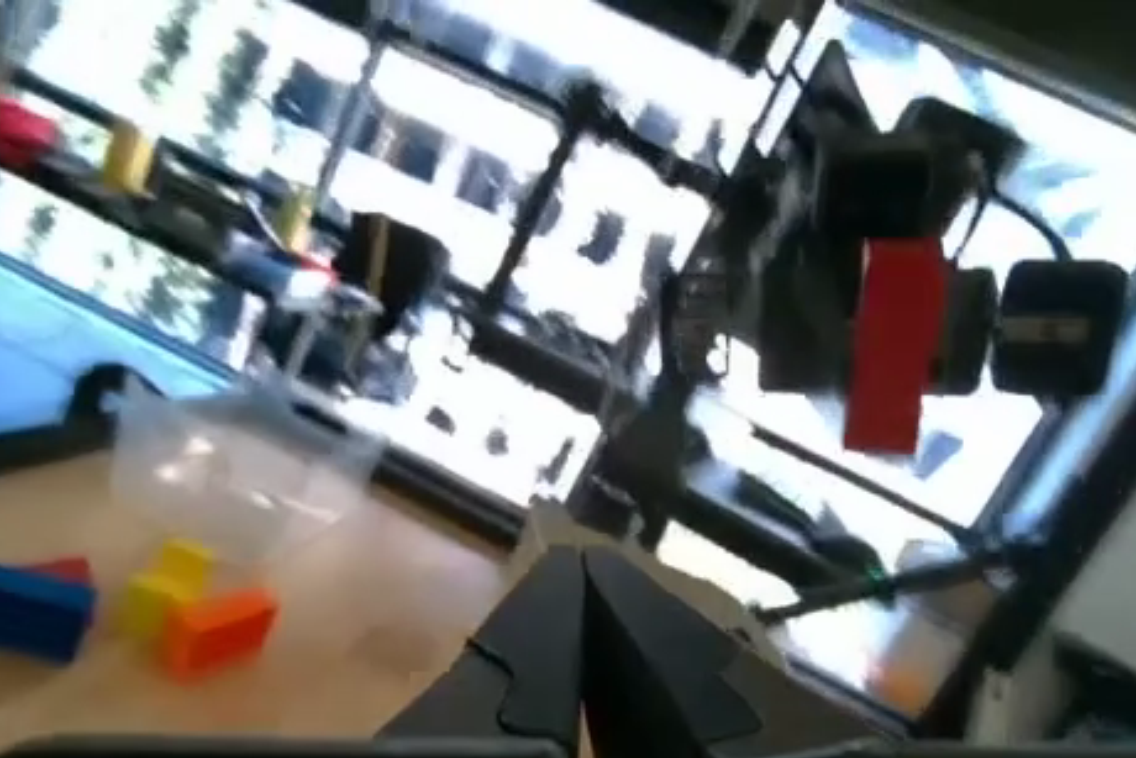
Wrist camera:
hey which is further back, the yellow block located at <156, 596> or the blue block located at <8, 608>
the yellow block
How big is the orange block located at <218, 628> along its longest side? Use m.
approximately 0.067 m
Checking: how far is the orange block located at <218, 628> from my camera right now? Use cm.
approximately 41.9 cm
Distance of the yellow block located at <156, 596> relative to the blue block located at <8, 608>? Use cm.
approximately 7.2 cm
